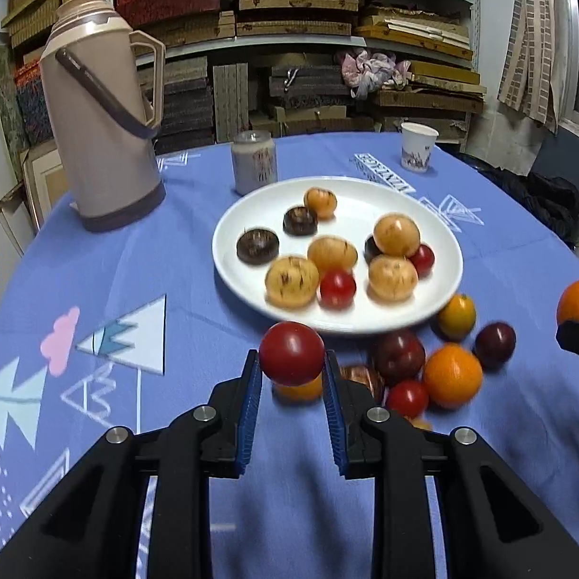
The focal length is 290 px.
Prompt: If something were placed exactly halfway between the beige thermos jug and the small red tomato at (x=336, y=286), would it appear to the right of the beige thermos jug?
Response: yes

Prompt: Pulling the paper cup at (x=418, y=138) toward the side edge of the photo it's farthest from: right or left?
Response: left

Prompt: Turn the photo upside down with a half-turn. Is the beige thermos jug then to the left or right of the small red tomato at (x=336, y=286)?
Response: right

